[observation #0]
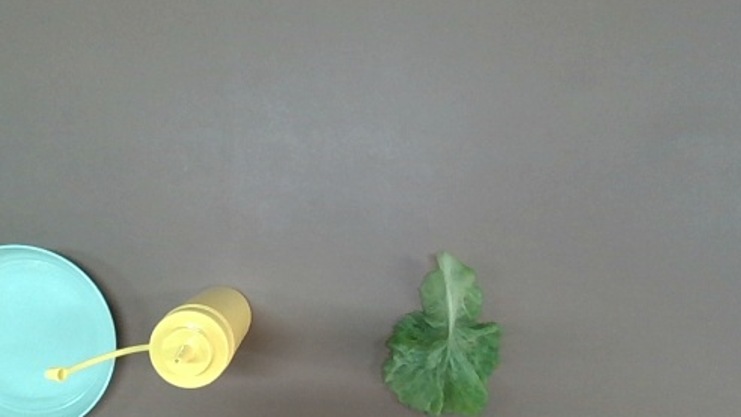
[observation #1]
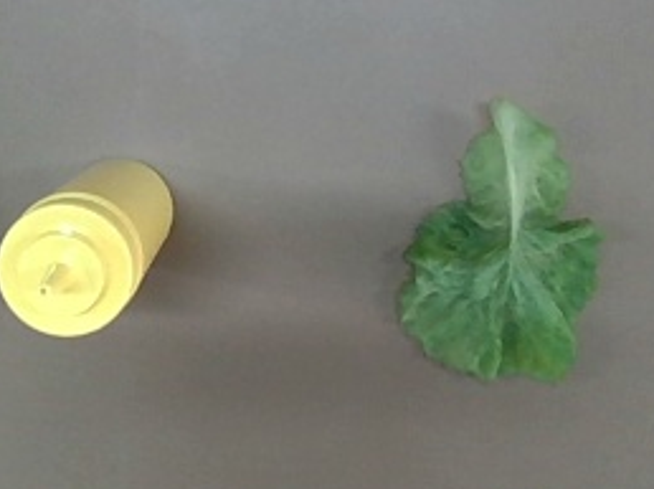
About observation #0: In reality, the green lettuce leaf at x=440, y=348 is 10.9 cm wide.
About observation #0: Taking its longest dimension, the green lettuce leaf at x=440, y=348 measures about 15.8 cm.
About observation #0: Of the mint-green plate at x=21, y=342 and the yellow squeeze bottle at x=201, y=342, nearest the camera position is the yellow squeeze bottle.
